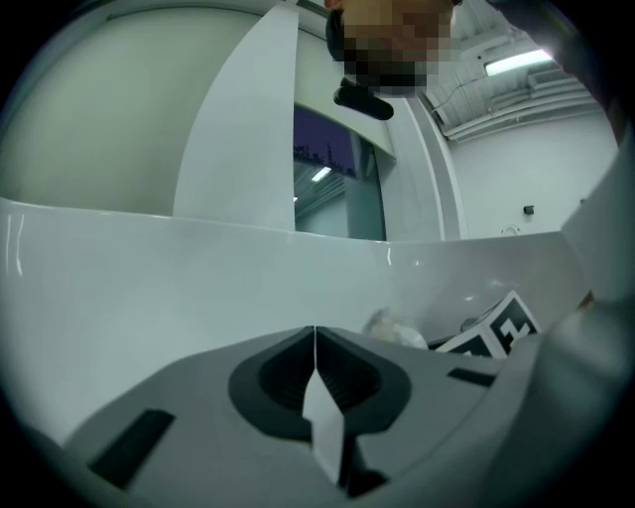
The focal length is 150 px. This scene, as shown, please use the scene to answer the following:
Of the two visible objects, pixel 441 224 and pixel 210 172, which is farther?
pixel 441 224

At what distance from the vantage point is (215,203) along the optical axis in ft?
0.68

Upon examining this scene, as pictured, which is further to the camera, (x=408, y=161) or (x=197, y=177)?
(x=408, y=161)

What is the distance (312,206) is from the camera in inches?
31.53

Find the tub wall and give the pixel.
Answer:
[149, 289]

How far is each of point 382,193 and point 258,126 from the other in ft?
3.15

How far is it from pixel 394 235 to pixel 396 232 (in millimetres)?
24

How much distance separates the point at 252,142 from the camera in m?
0.24

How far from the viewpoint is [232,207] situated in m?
0.22

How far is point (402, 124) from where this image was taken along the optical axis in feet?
2.58

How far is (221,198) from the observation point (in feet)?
0.70

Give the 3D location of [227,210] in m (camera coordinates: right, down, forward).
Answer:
(-0.147, -0.069, 0.218)

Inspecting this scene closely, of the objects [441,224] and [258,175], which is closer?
[258,175]

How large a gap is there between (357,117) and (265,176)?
0.84m

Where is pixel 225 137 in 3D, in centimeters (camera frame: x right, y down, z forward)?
(-17.3, -21.8, 21.3)

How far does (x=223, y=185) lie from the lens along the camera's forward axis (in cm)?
21.5

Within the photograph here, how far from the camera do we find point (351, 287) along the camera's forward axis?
24.0 centimetres

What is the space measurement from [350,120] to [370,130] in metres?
0.18
